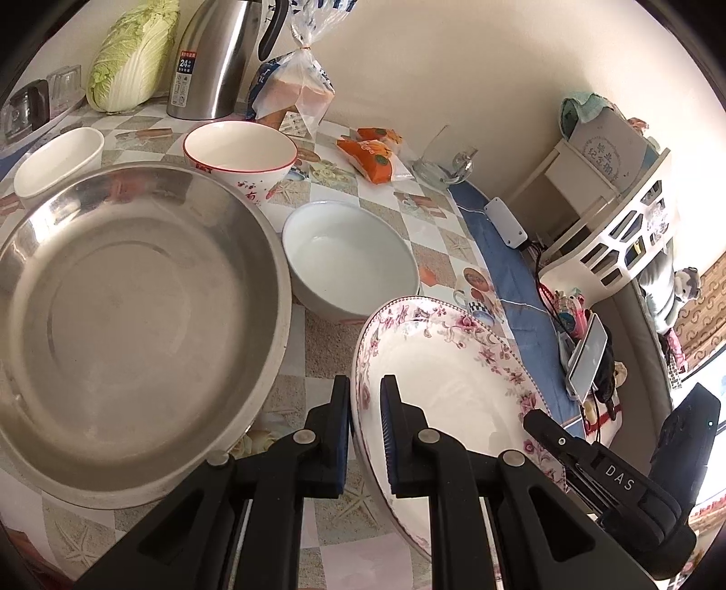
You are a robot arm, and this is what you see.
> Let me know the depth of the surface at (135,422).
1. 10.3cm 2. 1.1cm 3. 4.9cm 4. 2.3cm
1.
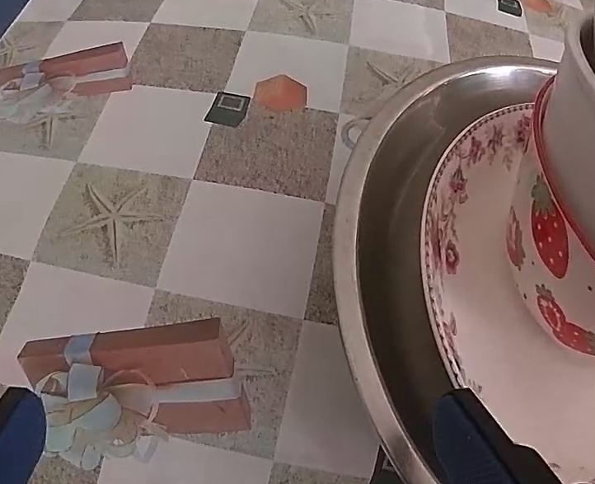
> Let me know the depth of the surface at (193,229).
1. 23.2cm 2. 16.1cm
1.
